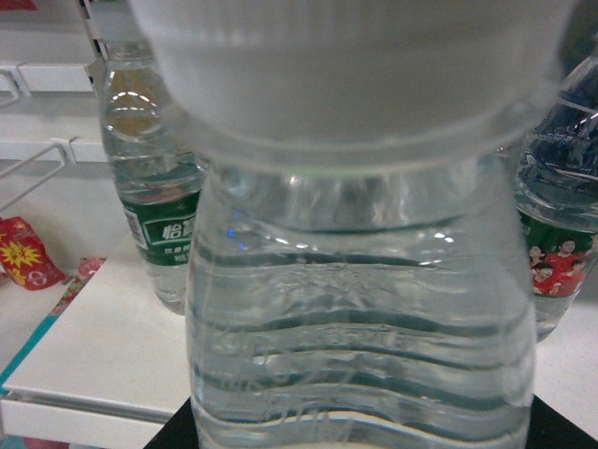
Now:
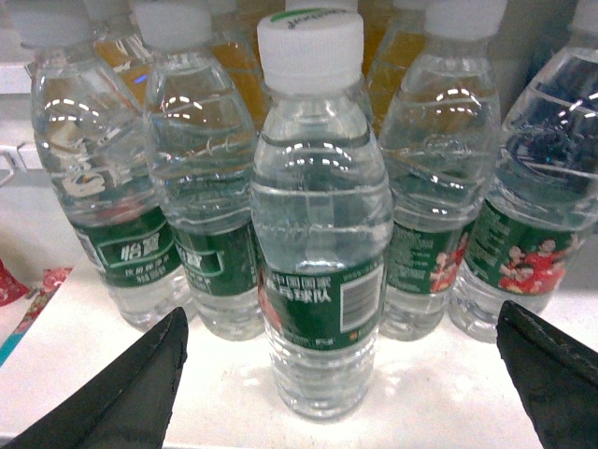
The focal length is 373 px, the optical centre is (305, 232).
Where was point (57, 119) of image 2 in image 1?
[121, 108]
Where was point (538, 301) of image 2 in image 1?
[558, 304]
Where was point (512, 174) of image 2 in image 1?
[535, 178]
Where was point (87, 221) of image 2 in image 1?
[137, 200]
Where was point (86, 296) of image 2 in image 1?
[123, 277]
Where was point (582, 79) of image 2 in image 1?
out of view
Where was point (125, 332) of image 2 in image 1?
[157, 311]
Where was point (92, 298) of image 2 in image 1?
[129, 279]
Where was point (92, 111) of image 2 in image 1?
[150, 102]
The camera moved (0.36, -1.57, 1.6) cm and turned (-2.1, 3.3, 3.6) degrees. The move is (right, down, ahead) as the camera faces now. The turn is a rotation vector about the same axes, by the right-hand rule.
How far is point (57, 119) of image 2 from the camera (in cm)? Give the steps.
Match in image 1: (121, 108)
Lens distortion: small
With the camera's turn undone = (121, 108) rotated by (2.1, -3.3, -3.6) degrees = (83, 101)
Disparity in x = 83 - 57 = 26 px
Pixels from centre = 83 - 305 = -222 px
Depth = (focal length * move right - pixels from centre * move ahead) / disparity = (373 * 0.36 - (-222) * 1.6) / 26 = (134.28 - (-355.2)) / 26 = 489.48 / 26 = 18.8 cm
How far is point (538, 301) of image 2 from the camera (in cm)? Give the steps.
Match in image 1: (558, 304)
Lens distortion: small
With the camera's turn undone = (558, 304) rotated by (2.1, -3.3, -3.6) degrees = (530, 273)
Disparity in y = 273 - 301 = -28 px
Pixels from centre = 273 - 232 = 41 px
Depth = (focal length * move down - pixels from centre * move ahead) / disparity = (373 * (-1.57) - 41 * 1.6) / (-28) = (-585.61 - 65.6) / (-28) = -651.21 / (-28) = 23.3 cm
